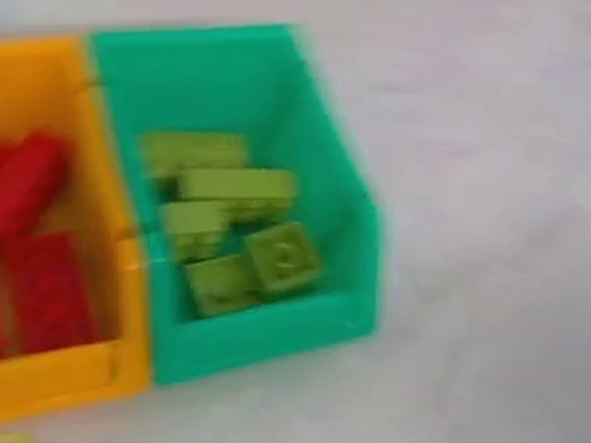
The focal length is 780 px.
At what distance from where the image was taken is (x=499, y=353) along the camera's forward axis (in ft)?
1.537

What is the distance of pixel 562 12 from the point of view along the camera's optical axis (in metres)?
0.679

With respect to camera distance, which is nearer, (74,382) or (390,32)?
(74,382)

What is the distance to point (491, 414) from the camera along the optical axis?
1.462 feet

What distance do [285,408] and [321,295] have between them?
0.210 feet

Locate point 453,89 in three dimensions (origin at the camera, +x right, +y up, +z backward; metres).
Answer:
(0.122, 0.101, -0.588)

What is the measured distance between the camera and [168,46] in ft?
1.408

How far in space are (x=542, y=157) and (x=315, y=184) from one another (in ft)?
0.698

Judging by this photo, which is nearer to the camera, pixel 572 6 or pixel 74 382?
pixel 74 382

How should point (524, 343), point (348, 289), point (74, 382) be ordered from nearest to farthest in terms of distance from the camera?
1. point (74, 382)
2. point (348, 289)
3. point (524, 343)

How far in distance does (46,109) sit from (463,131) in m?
0.292

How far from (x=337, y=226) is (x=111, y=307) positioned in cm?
12.7

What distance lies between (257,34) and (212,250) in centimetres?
12.7

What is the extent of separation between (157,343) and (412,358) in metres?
0.158

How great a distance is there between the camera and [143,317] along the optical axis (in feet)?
1.206

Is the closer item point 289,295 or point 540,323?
point 289,295

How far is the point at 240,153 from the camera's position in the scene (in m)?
0.475

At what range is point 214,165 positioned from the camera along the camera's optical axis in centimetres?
46.4

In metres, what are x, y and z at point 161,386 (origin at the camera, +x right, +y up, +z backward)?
(-0.063, -0.079, -0.382)

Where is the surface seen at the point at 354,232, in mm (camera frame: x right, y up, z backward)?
(32, -6, -417)

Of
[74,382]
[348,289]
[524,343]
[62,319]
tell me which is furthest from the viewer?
[524,343]

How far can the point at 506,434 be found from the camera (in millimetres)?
441

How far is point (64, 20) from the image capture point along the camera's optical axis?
0.530 meters
